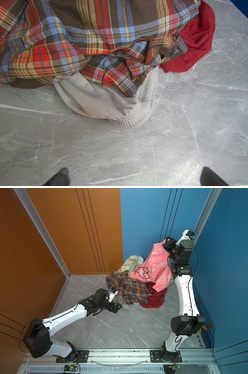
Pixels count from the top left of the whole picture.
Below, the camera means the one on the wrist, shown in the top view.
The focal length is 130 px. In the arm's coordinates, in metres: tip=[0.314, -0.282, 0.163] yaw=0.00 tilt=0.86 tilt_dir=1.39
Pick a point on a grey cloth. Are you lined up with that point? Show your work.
Grey cloth: at (107, 103)
Where the gripper would land if lowered vertically: (118, 164)
Error right in the picture ≈ -0.026 m
Error up in the picture ≈ 0.084 m
Picture right, in the arm's axes = (cos(yaw), sin(yaw)) = (cos(0.00), sin(0.00)) = (1.000, 0.000)
Picture up, in the arm's axes = (-sin(yaw), cos(yaw)) = (0.000, 1.000)
Move = error right × picture right + error up × picture up = -0.026 × (1.000, 0.000) + 0.084 × (0.000, 1.000) = (-0.026, 0.084) m
Goal = tip + move = (0.314, -0.282) + (-0.026, 0.084) = (0.288, -0.198) m
Length of the move = √((-0.026)² + 0.084²) = 0.088 m
Lined up (within 0.02 m)? 0.088 ≥ 0.02, so no
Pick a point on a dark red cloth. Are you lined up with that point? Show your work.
Dark red cloth: at (197, 33)
Where the gripper would land if lowered vertically: (118, 164)
Error right in the picture ≈ 0.194 m
Error up in the picture ≈ 0.293 m
Picture right, in the arm's axes = (cos(yaw), sin(yaw)) = (cos(0.00), sin(0.00)) = (1.000, 0.000)
Picture up, in the arm's axes = (-sin(yaw), cos(yaw)) = (0.000, 1.000)
Move = error right × picture right + error up × picture up = 0.194 × (1.000, 0.000) + 0.293 × (0.000, 1.000) = (0.194, 0.293) m
Goal = tip + move = (0.314, -0.282) + (0.194, 0.293) = (0.508, 0.011) m
Length of the move = √(0.194² + 0.293²) = 0.351 m
Lined up (within 0.02 m)? 0.351 ≥ 0.02, so no
